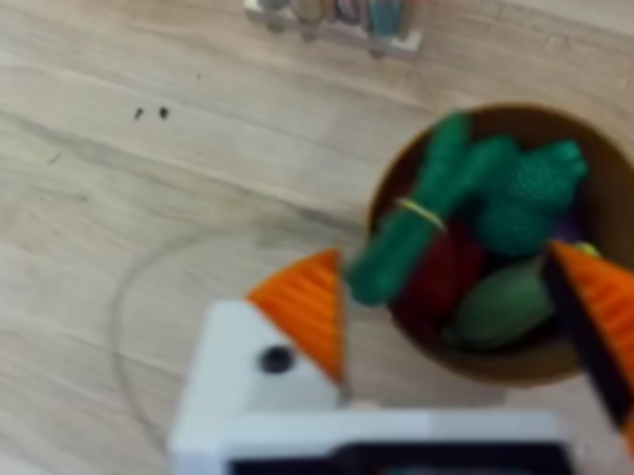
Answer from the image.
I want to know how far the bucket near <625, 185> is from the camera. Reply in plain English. Roughly 23.3 centimeters.
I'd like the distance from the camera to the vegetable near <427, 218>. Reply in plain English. Roughly 20.5 centimeters.
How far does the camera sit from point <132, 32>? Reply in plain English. Looks like 36.4 centimeters.
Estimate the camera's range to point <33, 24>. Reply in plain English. Approximately 37.2 centimeters.
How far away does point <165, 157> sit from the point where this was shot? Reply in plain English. I'd estimate 35.1 centimeters.
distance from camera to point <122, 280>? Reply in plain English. 34.3 centimeters from the camera.
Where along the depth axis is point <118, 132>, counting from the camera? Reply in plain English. Close to 35.6 centimeters.
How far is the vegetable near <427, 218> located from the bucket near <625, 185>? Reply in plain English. It comes to 10.9 centimeters.
